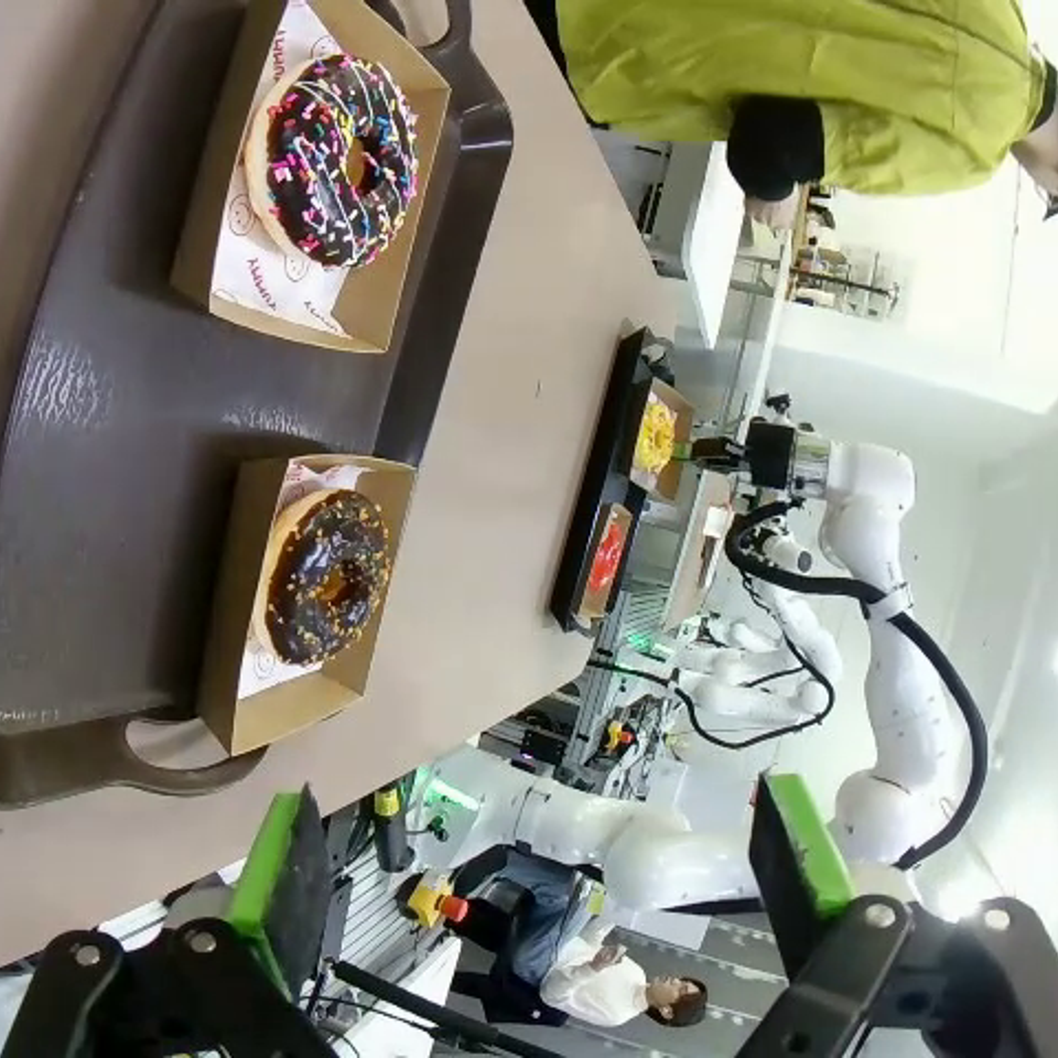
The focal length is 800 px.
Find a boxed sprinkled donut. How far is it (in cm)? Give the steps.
Location: (316, 519)
Opposite edges: (267, 744), (331, 456)
Size in pixels = √((331 − 267)² + (744 − 456)²) = 295 px
Physical size ≈ 14.8 cm
Depth = focal length × physical size ÷ size in pixels = 800 × 14.8 ÷ 295 = 40.1 cm
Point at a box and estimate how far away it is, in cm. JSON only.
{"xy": [221, 230], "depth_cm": 25.3}
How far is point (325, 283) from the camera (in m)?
0.356
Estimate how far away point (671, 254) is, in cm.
131.8
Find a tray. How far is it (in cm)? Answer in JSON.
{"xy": [144, 397], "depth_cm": 28.7}
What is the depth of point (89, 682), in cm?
29.4
